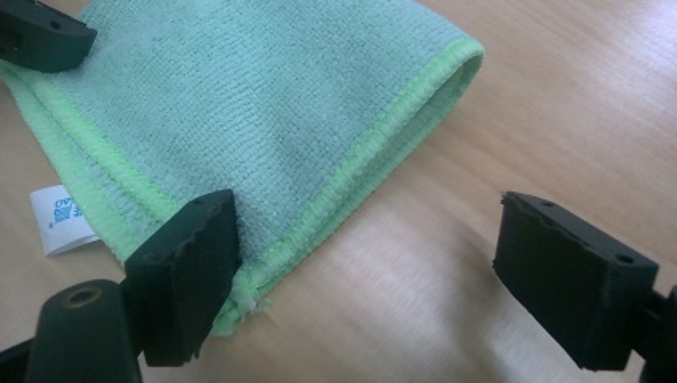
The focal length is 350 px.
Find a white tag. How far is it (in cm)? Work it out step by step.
Position in the image: (61, 221)
Opposite edges: (52, 186), (72, 247)
Size in the image = sqrt((72 - 52)**2 + (247 - 186)**2) = 64 px
Physical size ~ 2.1 cm
Distance = focal length * physical size / size in the image = 350 * 2.1 / 64 = 11.5 cm
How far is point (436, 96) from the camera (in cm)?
10.4
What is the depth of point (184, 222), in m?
0.074
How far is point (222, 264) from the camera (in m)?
0.081
